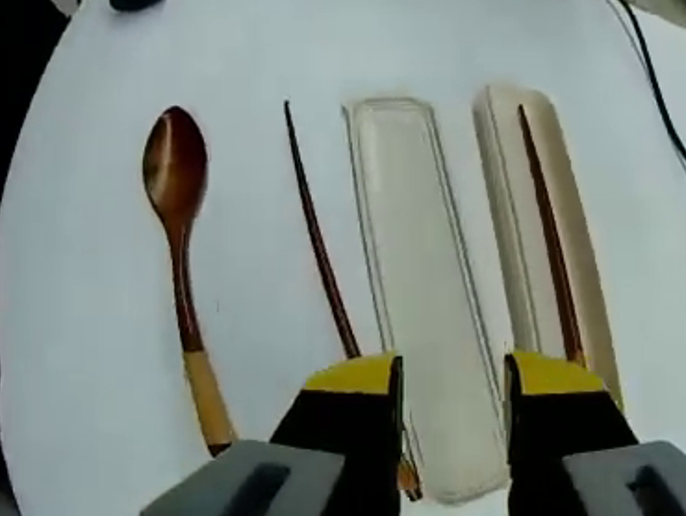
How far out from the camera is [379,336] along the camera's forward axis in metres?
0.198

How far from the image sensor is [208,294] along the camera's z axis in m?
0.196

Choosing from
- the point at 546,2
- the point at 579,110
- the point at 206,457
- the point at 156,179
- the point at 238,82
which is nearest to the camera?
the point at 206,457

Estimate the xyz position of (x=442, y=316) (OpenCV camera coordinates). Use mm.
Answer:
(51, 32, 202)

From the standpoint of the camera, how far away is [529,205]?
20.5 centimetres

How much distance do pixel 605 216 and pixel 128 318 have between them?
1.008 ft

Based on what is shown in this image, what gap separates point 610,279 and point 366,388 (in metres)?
0.209

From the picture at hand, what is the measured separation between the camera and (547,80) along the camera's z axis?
259 millimetres

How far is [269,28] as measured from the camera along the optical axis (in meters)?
0.244

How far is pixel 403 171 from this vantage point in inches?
8.76

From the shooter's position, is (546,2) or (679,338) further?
(546,2)

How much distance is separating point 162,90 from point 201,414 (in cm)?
19.1

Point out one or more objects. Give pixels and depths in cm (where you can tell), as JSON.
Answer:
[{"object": "white bench", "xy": [666, 379], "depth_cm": 19.9}, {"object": "clear lid", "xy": [425, 286]}, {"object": "beige case tray", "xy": [586, 258], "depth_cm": 19.4}, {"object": "wooden spoon", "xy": [182, 262], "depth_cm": 19.1}]

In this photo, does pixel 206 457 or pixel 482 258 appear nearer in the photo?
pixel 206 457

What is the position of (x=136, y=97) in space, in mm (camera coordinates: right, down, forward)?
(-143, -94, 219)

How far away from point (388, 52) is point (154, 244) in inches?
7.80

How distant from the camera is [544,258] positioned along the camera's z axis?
0.203m

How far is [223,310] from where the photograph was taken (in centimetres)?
19.4
